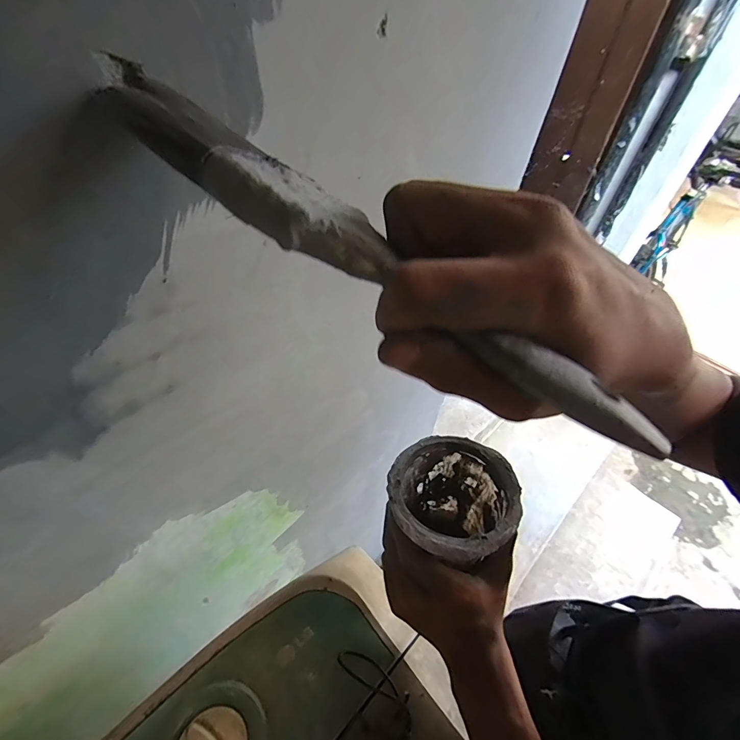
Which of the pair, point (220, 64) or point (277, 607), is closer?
point (220, 64)

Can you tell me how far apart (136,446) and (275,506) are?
0.253 metres

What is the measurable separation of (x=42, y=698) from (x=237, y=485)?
26.0 cm

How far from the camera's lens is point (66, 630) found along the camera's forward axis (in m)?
0.337

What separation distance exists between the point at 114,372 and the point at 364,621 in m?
0.291

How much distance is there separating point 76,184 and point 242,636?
0.323 meters

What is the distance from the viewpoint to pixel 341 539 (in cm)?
83.2

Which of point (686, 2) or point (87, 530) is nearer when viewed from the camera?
point (87, 530)

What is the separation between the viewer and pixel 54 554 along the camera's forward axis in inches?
10.98

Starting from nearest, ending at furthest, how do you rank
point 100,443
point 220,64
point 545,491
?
point 220,64 → point 100,443 → point 545,491

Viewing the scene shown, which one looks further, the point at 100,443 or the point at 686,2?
the point at 686,2

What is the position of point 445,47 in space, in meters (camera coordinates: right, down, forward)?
(0.051, -0.220, 0.262)

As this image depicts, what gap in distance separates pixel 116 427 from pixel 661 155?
4.707 ft

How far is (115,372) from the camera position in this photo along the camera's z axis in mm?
230

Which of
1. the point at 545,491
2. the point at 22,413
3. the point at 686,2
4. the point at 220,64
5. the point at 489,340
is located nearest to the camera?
the point at 489,340

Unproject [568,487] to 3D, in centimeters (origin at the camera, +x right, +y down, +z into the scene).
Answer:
(66.0, 39.1, 127.4)

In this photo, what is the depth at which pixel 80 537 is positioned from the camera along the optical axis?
289mm

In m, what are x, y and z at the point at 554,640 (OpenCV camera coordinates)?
(0.209, 0.306, 0.434)

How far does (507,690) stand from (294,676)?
16.5cm

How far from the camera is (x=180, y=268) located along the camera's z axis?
224 mm

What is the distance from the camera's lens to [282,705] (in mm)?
298

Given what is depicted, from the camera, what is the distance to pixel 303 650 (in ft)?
1.043

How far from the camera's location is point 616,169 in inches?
42.66
